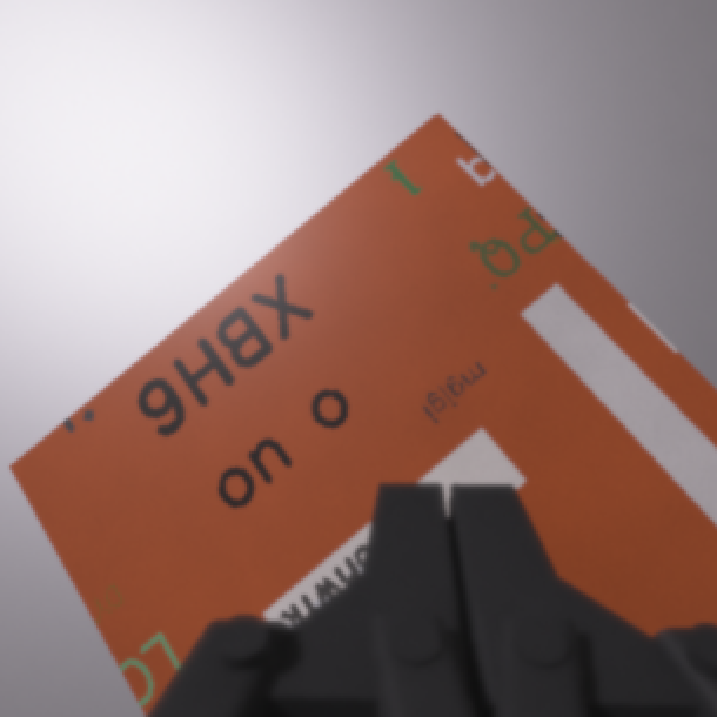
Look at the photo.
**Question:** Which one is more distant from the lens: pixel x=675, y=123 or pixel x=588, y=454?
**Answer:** pixel x=675, y=123

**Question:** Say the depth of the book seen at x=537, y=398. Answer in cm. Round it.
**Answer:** about 17 centimeters

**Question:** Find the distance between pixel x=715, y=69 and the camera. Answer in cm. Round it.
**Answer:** about 19 centimeters

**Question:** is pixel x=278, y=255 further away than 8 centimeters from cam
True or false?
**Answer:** true

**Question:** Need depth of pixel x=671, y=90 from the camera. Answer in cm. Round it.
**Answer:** about 19 centimeters

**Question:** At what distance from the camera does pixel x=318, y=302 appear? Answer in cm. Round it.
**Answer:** about 18 centimeters

